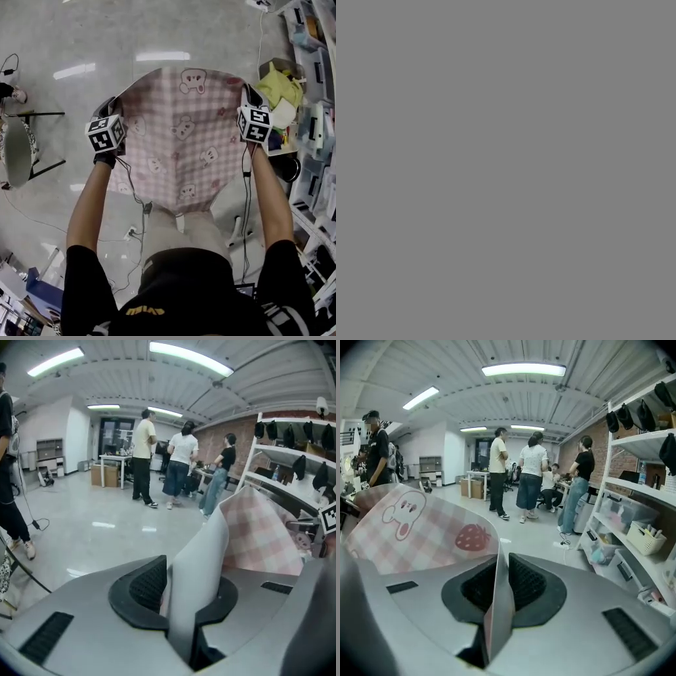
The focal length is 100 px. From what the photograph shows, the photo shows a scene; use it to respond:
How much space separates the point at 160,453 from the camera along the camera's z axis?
447.8 centimetres

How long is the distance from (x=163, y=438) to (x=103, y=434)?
10.057 feet

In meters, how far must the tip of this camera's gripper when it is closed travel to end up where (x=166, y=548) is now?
1.021

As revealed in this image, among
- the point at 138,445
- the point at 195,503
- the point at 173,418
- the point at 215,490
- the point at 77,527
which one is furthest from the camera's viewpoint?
the point at 173,418

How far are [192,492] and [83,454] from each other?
460.4 cm

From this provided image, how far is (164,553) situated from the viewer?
39.21 inches

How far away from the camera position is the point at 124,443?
9.450ft

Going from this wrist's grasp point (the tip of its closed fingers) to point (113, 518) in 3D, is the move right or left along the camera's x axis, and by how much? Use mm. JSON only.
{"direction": "left", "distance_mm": 761}

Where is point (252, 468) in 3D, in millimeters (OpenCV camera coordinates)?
(1719, -812, 1584)

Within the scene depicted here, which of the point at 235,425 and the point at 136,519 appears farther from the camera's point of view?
the point at 235,425

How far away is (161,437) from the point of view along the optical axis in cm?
407.4

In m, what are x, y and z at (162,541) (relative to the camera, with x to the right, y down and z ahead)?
(-0.065, 0.397, 1.129)

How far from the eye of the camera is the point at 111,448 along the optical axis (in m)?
1.962

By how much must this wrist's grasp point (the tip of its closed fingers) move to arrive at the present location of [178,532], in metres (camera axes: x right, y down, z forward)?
(0.130, 0.275, 1.221)

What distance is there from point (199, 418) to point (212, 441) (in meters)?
1.221

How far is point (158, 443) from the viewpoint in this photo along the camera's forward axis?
13.791 ft

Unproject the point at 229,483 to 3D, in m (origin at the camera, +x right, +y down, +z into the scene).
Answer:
(1.167, -0.469, 1.687)

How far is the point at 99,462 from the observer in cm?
408.9

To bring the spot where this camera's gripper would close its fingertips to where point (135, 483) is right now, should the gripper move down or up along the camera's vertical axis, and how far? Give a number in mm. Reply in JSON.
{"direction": "up", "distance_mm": 483}

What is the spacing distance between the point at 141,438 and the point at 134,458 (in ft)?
1.066

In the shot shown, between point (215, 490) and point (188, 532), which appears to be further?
point (215, 490)

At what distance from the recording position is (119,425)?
12.037ft

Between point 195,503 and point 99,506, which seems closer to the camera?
point 99,506

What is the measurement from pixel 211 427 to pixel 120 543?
4306 mm

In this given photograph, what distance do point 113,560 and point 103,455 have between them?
2.097 metres

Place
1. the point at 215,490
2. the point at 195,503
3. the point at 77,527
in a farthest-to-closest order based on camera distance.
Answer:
the point at 195,503 > the point at 215,490 > the point at 77,527

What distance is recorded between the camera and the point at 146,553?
37.24 inches
